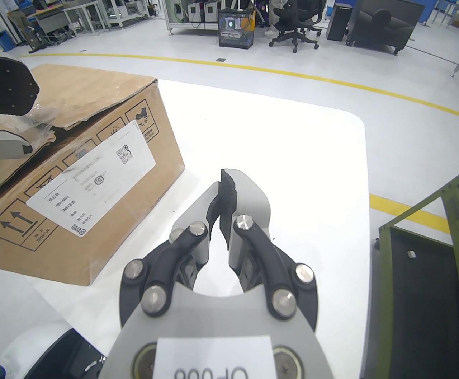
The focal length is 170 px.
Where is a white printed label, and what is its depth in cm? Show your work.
Position in the image: (93, 172)
Endpoints: (52, 220), (145, 141)
Apparent size = √((145 − 52)² + (220 − 141)²) = 122 px
Actual size ≈ 12.8 cm
Depth = focal length × actual size / apparent size = 170 × 12.8 / 122 = 17.8 cm
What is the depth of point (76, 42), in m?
3.255
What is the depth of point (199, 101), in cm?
47.1
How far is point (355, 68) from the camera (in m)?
2.015
